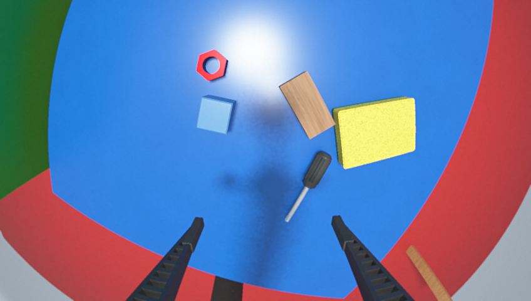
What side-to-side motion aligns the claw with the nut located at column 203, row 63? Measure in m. The off-center distance of the nut located at column 203, row 63 from the gripper centerline is 0.073 meters left.
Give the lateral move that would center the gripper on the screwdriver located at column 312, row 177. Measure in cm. Centering the tool tip on the screwdriver located at column 312, row 177 calls for a sideways translation of 5.8 centimeters right.
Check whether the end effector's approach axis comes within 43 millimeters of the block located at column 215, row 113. no
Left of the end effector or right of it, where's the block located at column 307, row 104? To center on the block located at column 307, row 104, the arm must translate right.
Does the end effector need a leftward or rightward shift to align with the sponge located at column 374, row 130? In the photo, the sponge located at column 374, row 130 is found to the right of the gripper.
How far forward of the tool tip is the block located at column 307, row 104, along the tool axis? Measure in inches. To be level with the block located at column 307, row 104, the gripper must still advance 4.6 inches.
